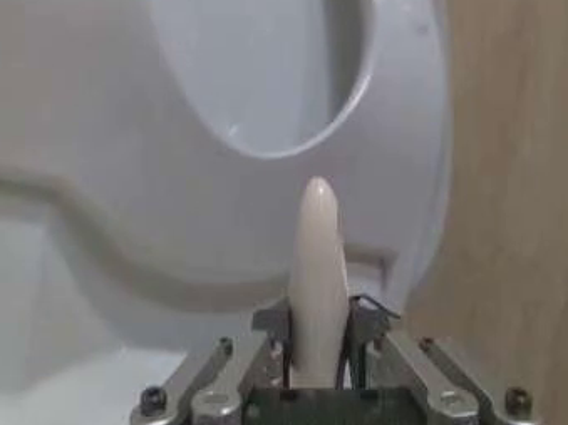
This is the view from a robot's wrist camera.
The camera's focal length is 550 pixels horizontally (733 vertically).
Okay, pixel (451, 290) versus pixel (131, 303): which one's closer to the camera? Pixel (131, 303).
Next: pixel (243, 20) or pixel (188, 240), which is closer to the camera? Pixel (188, 240).
Tell me the distance between pixel (243, 20) and pixel (421, 144). Report lengths in centimetres. 16.6 centimetres.
I need to know: is pixel (421, 144) over 32 centimetres from the camera? Yes.
